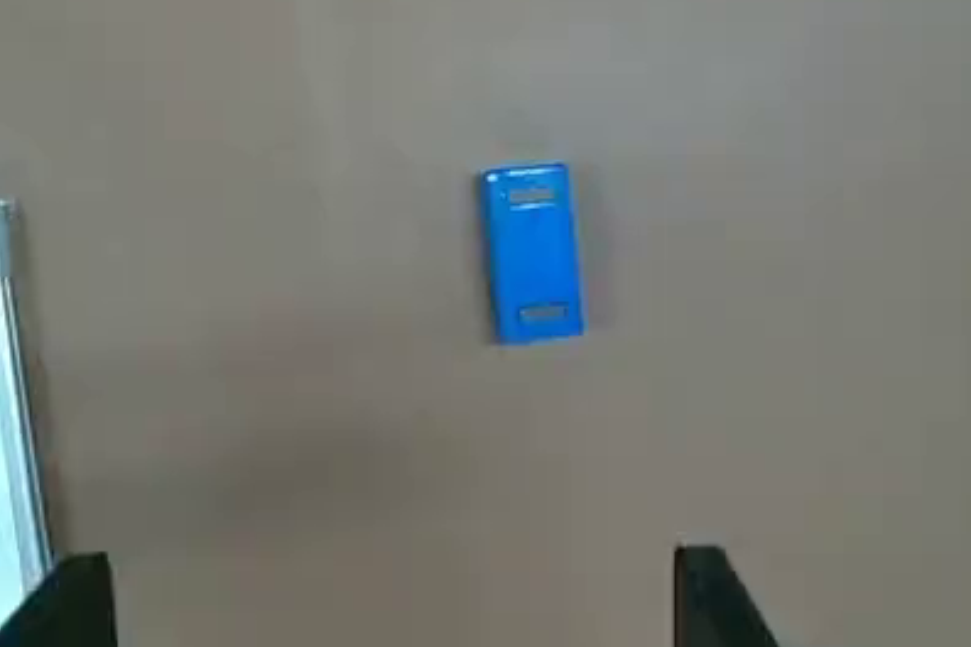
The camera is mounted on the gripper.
gripper advance to level with the blue eraser at (530, 231):
17.1 inches
